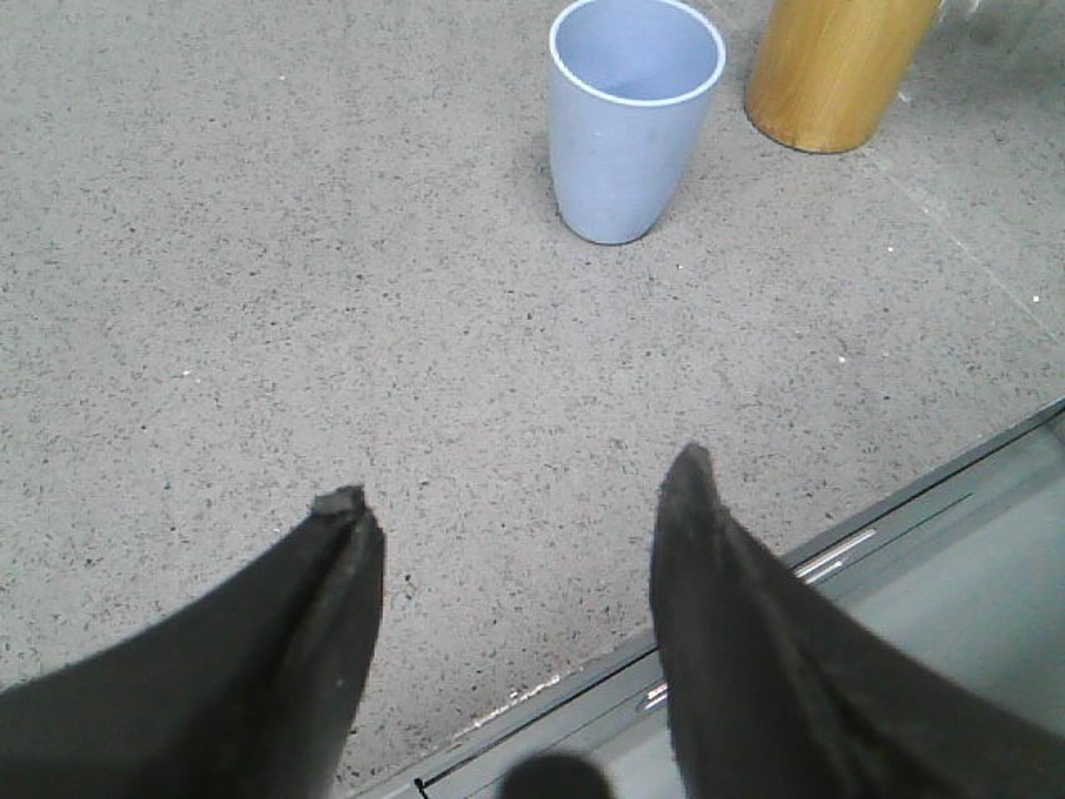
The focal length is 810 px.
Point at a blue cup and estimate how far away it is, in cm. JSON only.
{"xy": [638, 65], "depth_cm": 40.6}
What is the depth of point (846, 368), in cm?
40.2
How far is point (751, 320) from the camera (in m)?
0.416
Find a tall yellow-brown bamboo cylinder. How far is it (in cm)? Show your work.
Location: (834, 57)
Edges: (764, 35), (897, 86)
Span in pixels = √((897 − 764)² + (86 − 35)²) = 142 px
Physical span ≈ 7.8 cm
Distance from the camera = focal length × physical span / span in pixels = 810 × 7.8 / 142 = 44.5 cm
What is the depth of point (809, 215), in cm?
45.6
